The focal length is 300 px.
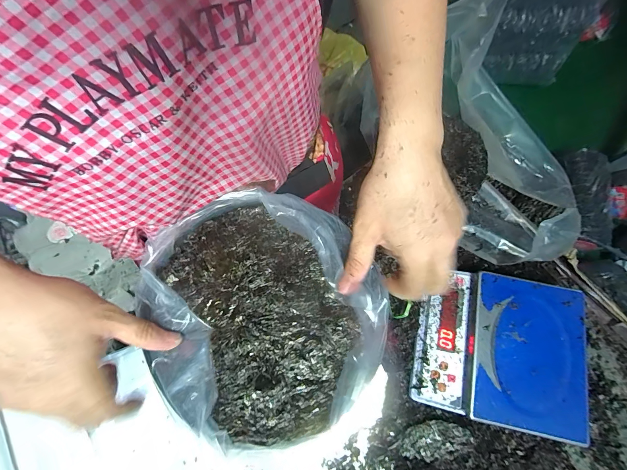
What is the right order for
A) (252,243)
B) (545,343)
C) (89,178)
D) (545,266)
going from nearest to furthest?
(89,178) < (252,243) < (545,343) < (545,266)

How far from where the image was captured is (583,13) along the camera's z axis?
1.21m

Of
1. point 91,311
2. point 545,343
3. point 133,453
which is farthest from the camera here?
point 133,453

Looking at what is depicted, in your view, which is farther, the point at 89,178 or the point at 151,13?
the point at 89,178

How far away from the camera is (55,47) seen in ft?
0.46

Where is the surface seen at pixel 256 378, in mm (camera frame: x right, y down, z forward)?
(-48, 121, 252)

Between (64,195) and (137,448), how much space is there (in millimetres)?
657

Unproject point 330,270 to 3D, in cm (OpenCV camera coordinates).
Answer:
(1.6, 3.2, 27.2)

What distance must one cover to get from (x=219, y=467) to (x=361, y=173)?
734 mm

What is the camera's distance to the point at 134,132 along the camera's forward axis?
0.18 meters

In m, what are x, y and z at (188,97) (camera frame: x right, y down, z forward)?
(-0.075, -0.082, 0.178)

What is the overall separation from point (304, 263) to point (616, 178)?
1.67m

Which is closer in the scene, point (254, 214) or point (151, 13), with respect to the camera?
point (151, 13)

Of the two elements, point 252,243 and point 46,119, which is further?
point 252,243

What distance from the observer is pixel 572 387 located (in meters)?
0.53

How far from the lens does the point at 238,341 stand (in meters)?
0.26

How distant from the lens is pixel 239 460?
61.0cm

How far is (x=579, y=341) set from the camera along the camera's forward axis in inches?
21.80

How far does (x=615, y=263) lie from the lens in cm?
109.1

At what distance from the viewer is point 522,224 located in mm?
707

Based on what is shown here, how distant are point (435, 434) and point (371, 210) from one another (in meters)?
0.57

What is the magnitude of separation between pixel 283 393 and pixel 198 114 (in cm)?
22.2

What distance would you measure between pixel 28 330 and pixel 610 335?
37.49 inches
